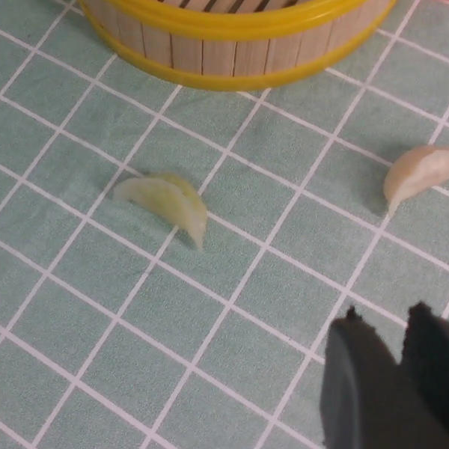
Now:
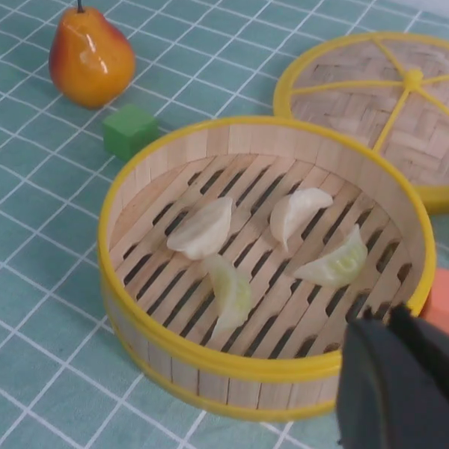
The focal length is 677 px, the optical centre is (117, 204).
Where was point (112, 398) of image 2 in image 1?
[85, 79]
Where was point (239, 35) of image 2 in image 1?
out of view
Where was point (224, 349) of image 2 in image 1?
[202, 11]
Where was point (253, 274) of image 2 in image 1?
out of view
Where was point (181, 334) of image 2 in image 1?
[155, 0]
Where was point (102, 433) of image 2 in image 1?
[76, 112]
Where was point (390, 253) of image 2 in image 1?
out of view
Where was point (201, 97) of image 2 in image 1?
out of view
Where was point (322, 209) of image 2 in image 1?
out of view
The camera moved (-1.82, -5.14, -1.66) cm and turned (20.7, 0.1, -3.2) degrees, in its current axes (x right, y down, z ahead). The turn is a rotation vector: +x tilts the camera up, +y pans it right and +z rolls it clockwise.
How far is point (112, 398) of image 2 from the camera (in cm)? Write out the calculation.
In image 1: (85, 79)
Lens distortion: small
Corrected for the turn = (85, 79) rotated by (-20.7, -0.1, 3.2) degrees = (84, 325)
Parallax in y = 325 - 398 = -73 px
Pixels from centre = 325 - 204 = 121 px
Depth = (focal length * move down - pixels from centre * move ahead) / parallax = (677 * (-5.14) - 121 * (-1.66)) / (-73) = (-3479.78 - (-200.86)) / (-73) = -3278.92 / (-73) = 44.9 cm
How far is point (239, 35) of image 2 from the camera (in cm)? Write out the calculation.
In image 1: out of view, so can't triangulate
Depth by eye ≈ 71.1 cm
